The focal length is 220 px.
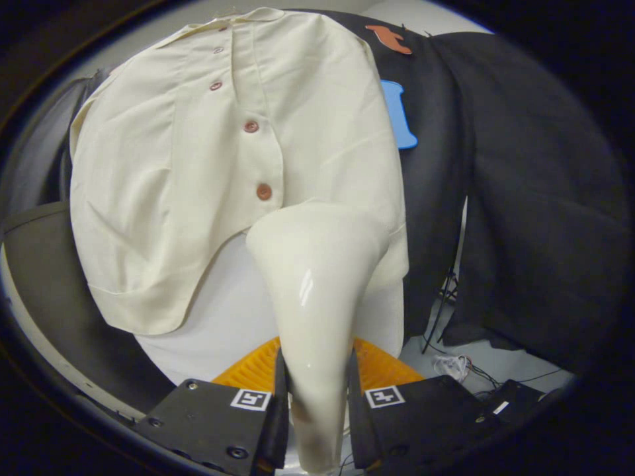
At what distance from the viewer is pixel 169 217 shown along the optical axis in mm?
180

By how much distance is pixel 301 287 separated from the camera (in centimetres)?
11.2

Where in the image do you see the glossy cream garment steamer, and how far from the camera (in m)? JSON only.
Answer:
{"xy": [315, 284], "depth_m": 0.112}

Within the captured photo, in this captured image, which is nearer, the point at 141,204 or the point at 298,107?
the point at 141,204

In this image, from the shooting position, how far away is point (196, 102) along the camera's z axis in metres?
0.159

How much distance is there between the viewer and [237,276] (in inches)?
8.13

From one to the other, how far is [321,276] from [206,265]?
13.4 cm

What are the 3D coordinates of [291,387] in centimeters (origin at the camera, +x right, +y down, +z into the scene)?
(-1.5, 9.4, 9.2)

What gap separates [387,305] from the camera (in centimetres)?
24.5

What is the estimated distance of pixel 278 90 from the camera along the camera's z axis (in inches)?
7.16

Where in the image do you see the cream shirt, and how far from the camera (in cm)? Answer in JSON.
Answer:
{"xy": [209, 172], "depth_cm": 17.7}

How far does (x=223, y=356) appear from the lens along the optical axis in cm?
19.0

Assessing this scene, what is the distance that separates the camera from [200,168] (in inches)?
6.88

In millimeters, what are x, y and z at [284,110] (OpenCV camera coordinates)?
(-35, -158, 193)

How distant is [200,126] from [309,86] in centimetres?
13.1

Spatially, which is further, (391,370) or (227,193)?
(227,193)

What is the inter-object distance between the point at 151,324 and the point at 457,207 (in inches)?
37.47

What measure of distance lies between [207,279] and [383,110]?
11.79 inches

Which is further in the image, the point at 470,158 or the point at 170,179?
the point at 470,158
